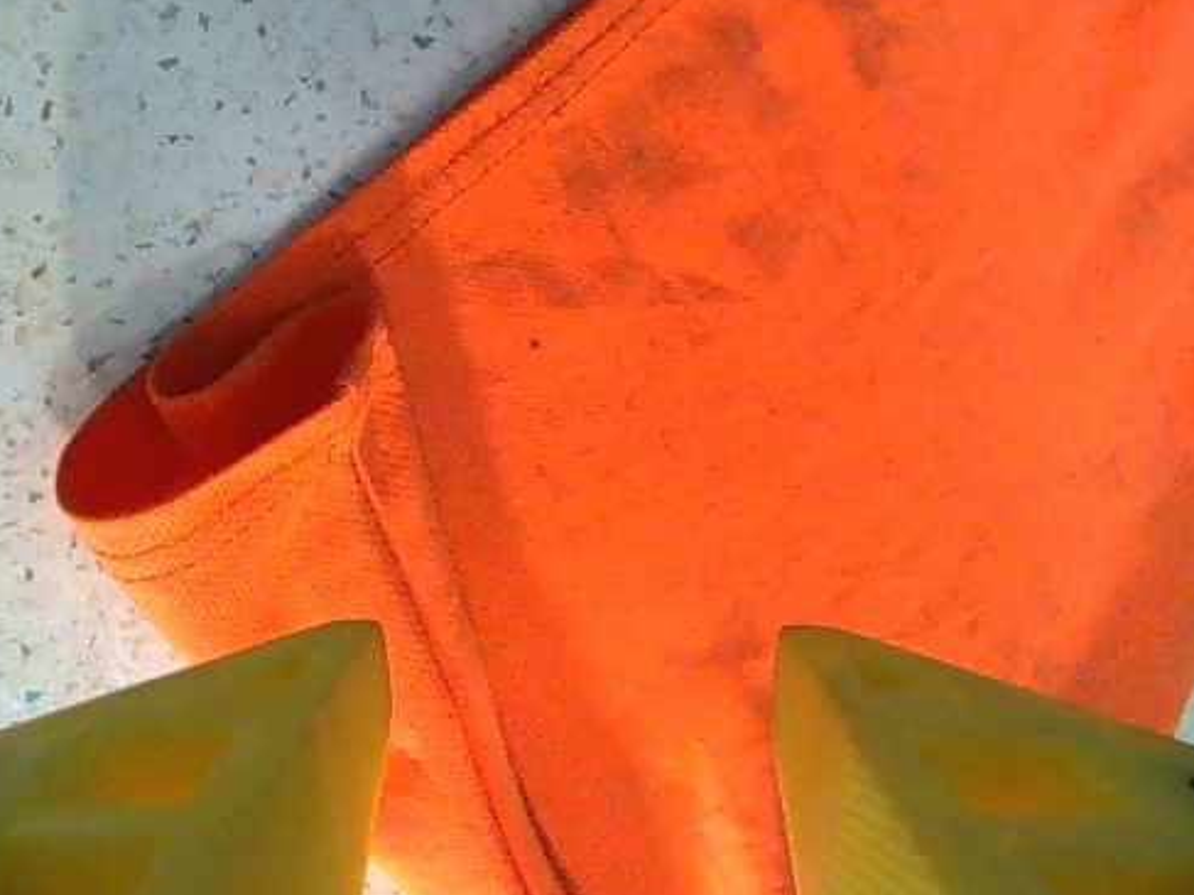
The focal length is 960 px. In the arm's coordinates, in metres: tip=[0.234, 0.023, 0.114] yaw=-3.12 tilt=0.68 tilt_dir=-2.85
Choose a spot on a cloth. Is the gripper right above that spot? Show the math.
Cloth: pixel (815, 295)
Where the gripper would land: (260, 408)
Error right in the picture ≈ 0.164 m
Error up in the picture ≈ -0.012 m (measured in the arm's xy plane; from this camera angle, the point appears above the landing spot)
Picture right, in the arm's axes = (cos(yaw), sin(yaw)) = (cos(-3.12), sin(-3.12)) = (-1.000, -0.022)
Picture up, in the arm's axes = (-sin(yaw), cos(yaw)) = (0.022, -1.000)
Move = error right * picture right + error up * picture up = 0.164 * (-1.000, -0.022) + (-0.012) * (0.022, -1.000) = (-0.164, 0.008) m
New position = tip + move = (0.234, 0.023) + (-0.164, 0.008) = (0.070, 0.031) m
Distance to move = sqrt((-0.164)^2 + 0.008^2) = 0.164 m
Lined up (within 0.02 m)? 0.164 >= 0.02, so no
